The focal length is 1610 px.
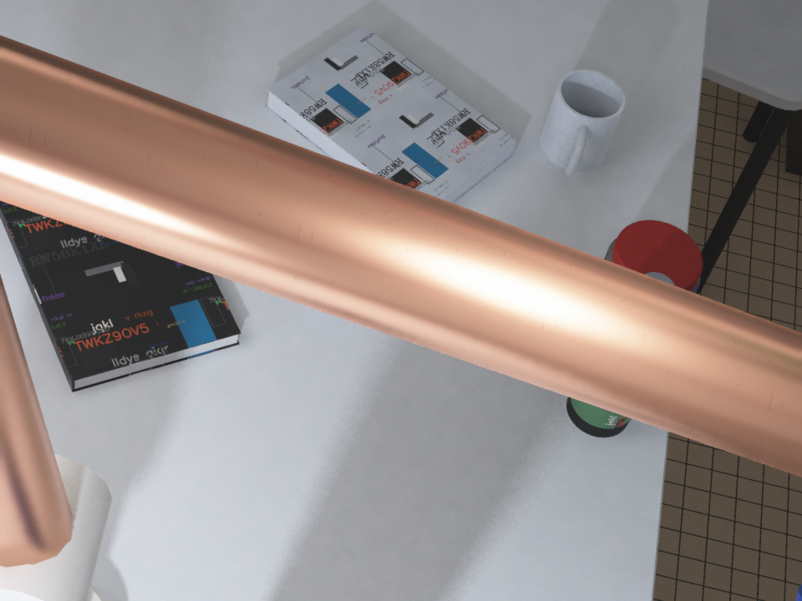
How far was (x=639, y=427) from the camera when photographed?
4.696 ft

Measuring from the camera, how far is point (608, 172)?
1.61 meters

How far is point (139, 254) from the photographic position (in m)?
1.43

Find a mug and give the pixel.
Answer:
(576, 131)

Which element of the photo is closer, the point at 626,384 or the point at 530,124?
the point at 626,384

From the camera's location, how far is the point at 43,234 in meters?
1.43

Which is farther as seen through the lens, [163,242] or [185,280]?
[185,280]

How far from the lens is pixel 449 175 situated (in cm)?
154.0

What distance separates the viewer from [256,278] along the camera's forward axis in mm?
761

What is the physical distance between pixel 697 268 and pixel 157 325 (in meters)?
0.47

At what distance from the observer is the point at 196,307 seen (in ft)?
4.62

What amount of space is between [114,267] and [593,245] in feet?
1.50

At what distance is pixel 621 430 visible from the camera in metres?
1.42

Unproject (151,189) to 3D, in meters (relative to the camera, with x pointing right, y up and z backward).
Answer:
(-0.113, 0.051, -0.730)

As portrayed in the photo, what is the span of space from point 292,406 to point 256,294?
0.12m

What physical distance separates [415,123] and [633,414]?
0.80 metres

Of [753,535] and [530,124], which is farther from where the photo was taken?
[753,535]

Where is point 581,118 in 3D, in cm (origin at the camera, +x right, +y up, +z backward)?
(17.3, 17.5, -154.6)
